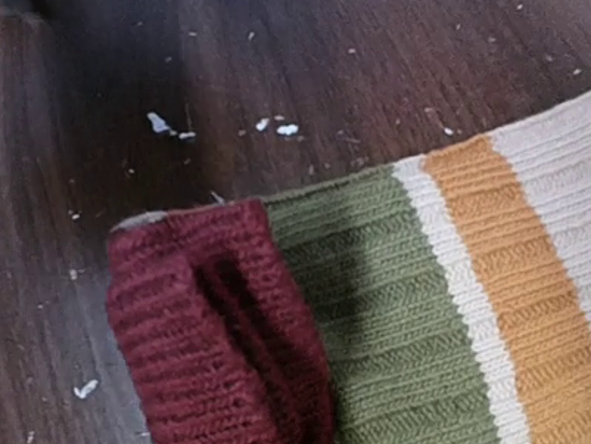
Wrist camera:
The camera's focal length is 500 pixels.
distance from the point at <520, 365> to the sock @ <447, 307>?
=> approximately 1.9 centimeters
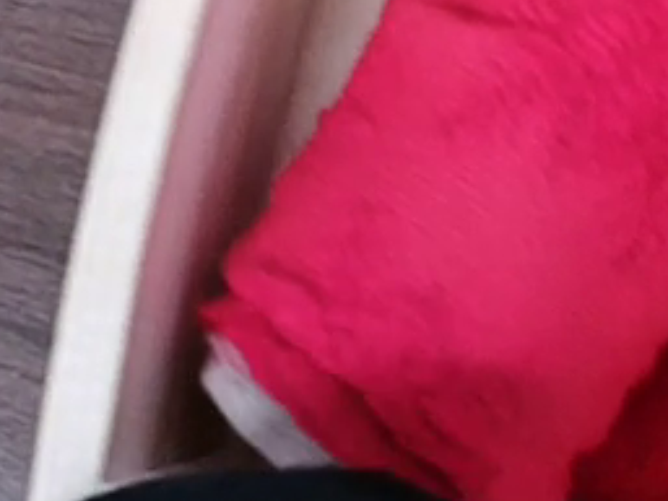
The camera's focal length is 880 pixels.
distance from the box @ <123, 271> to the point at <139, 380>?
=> approximately 1.1 centimeters
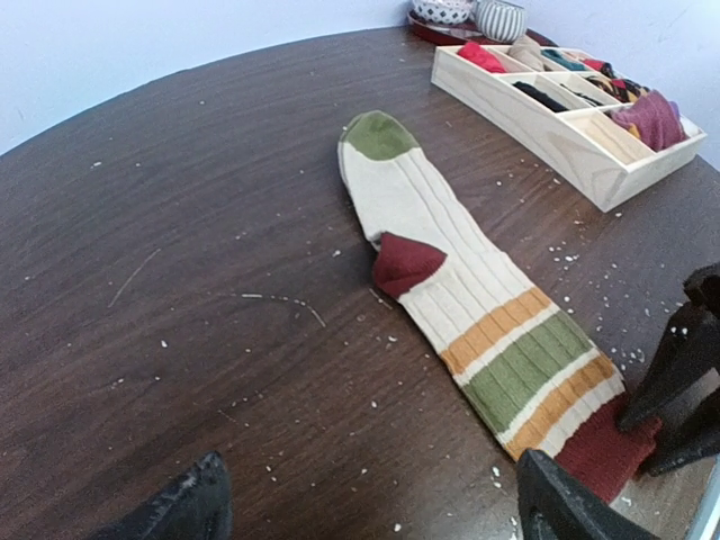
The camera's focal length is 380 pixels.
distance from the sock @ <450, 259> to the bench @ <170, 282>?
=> approximately 18.0 centimeters
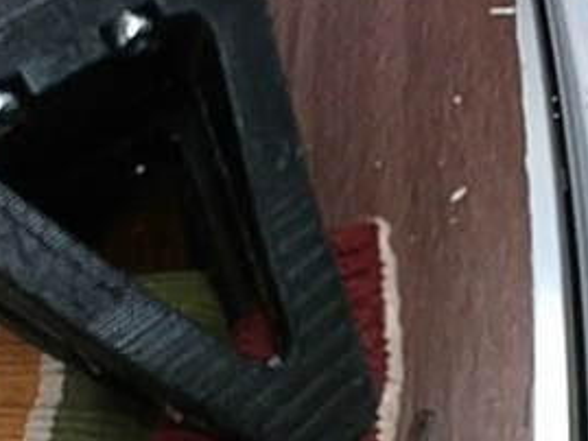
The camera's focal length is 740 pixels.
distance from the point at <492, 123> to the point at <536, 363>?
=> approximately 5.6 centimeters
